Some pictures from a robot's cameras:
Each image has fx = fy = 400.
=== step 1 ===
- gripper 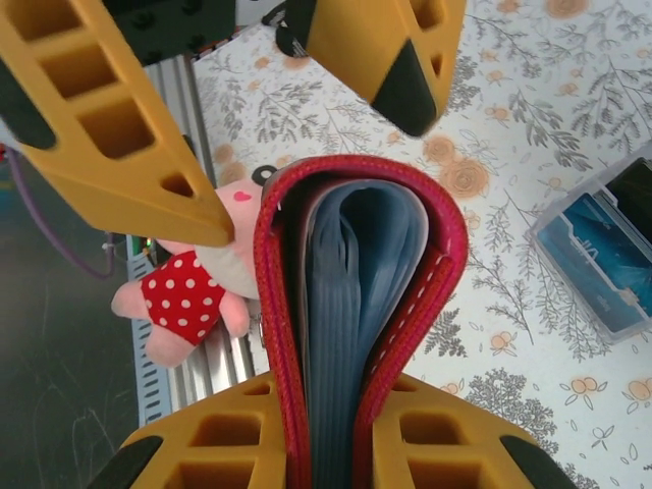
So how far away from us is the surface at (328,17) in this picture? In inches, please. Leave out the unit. 5.1
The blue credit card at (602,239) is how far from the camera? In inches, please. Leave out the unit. 11.3
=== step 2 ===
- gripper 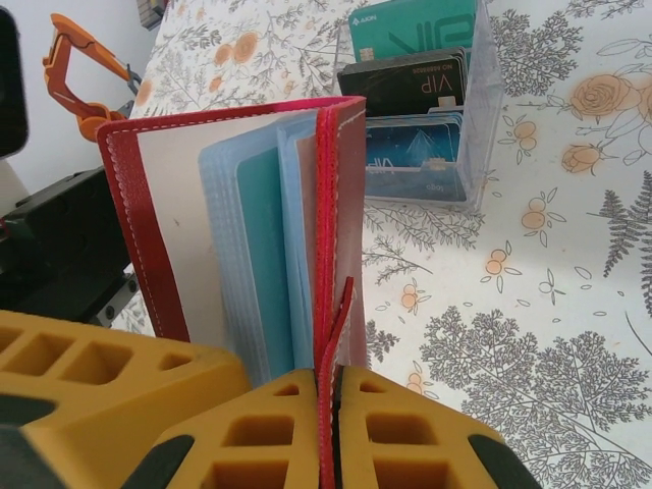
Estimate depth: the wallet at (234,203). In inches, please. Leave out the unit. 3.2
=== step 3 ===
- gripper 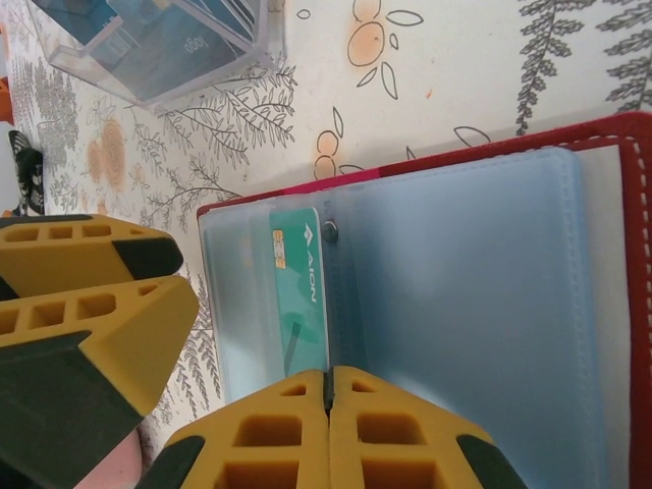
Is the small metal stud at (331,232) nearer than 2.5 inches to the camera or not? No.
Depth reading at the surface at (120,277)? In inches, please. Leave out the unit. 6.2
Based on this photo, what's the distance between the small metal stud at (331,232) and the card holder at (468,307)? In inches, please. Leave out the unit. 1.6
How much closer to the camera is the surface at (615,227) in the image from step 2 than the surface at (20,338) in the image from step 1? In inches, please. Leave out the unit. 11.6
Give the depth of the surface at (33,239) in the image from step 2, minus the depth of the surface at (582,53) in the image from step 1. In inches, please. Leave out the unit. -10.1
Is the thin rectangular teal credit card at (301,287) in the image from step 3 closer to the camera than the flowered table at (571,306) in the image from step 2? Yes.
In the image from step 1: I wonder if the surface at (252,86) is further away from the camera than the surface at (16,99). Yes.
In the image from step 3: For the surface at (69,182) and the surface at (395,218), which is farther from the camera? surface at (69,182)
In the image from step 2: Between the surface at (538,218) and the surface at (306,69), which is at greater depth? surface at (306,69)
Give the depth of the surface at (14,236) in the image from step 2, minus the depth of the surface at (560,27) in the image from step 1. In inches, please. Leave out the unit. -10.7
